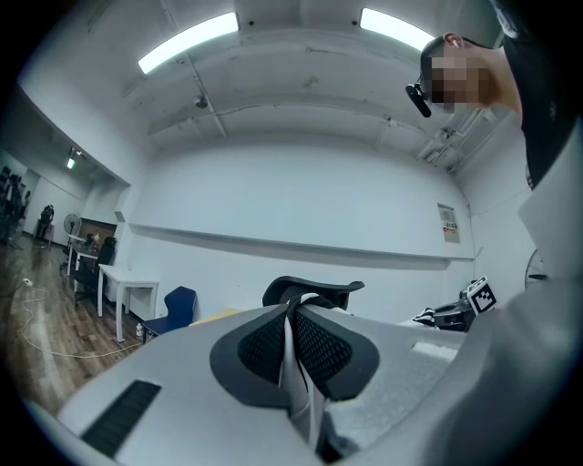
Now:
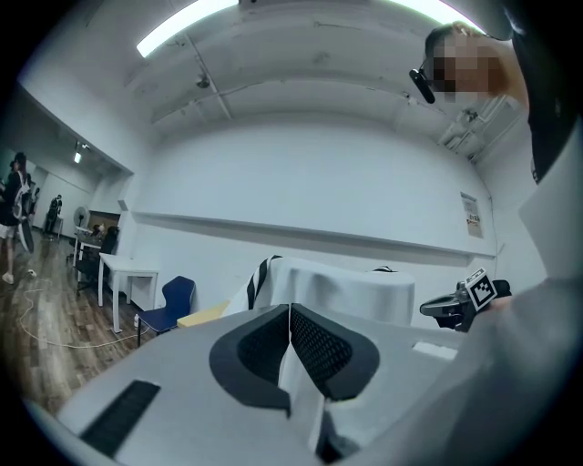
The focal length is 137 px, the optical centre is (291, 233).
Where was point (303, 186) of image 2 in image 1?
[294, 205]
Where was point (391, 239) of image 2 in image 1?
[370, 250]
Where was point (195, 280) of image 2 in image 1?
[196, 290]
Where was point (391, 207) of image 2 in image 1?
[370, 221]
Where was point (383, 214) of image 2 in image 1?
[363, 228]
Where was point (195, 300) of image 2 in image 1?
[197, 309]
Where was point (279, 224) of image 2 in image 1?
[273, 239]
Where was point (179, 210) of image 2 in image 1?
[179, 225]
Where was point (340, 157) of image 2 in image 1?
[326, 178]
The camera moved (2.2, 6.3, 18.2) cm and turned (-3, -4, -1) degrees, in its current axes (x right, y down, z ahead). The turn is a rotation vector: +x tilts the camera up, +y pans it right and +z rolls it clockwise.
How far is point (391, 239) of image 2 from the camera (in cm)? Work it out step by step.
In image 1: (370, 250)
Lens distortion: too large to triangulate
Estimated depth ≈ 103.0 cm
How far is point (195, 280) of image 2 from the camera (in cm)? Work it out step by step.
In image 1: (196, 290)
Lens distortion: too large to triangulate
Estimated depth ≈ 128.8 cm
